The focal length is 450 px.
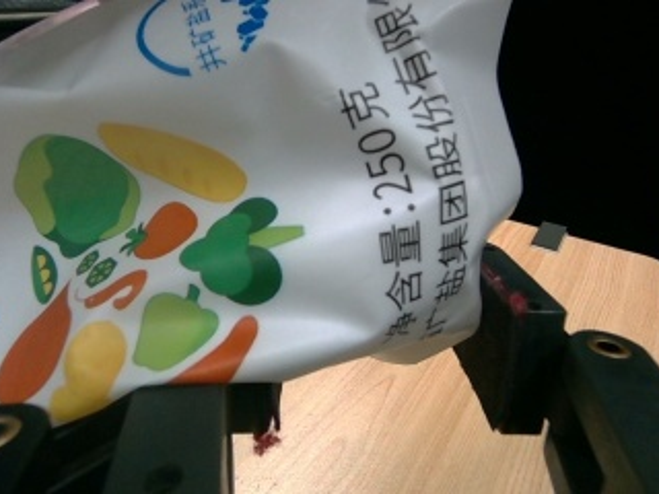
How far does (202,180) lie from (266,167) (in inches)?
0.42

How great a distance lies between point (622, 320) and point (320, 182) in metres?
0.301

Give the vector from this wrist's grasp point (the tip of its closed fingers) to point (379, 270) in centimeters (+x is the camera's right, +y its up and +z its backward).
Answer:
(-0.1, 0.4, 4.6)

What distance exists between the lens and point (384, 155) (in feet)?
0.222

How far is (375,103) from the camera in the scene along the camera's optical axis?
66 millimetres

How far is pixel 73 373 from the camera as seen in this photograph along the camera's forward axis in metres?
0.065

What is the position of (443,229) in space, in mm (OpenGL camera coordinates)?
(18, 3, -69)

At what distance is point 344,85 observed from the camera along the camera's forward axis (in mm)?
66

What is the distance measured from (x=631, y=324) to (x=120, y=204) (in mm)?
320

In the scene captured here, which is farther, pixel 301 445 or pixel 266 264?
pixel 301 445

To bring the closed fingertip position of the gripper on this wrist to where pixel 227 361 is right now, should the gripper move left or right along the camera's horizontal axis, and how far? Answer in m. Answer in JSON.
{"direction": "left", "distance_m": 0.023}

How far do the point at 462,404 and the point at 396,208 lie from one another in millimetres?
199

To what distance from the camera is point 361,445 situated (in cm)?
21.5

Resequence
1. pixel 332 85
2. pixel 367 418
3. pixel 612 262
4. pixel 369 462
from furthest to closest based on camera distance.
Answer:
pixel 612 262, pixel 367 418, pixel 369 462, pixel 332 85

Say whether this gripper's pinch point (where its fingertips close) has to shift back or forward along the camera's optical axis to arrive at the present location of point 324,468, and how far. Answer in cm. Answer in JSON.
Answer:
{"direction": "forward", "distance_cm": 9.1}

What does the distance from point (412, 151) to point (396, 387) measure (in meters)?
0.201

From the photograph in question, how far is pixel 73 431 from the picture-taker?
0.197ft

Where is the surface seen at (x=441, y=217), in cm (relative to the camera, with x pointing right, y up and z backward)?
(1.7, 0.5, -6.9)

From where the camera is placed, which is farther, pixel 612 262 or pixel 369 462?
pixel 612 262

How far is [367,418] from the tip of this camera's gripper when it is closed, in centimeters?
14.0

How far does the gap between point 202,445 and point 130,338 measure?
22 mm

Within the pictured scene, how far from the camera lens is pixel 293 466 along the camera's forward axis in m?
0.205

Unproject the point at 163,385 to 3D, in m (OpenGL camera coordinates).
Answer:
(-0.023, -0.020, -0.063)

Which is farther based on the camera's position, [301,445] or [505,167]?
[301,445]

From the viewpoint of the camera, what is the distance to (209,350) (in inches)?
2.53

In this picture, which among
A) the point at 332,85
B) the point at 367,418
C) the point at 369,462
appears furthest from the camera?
the point at 367,418

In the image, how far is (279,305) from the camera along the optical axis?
0.067m
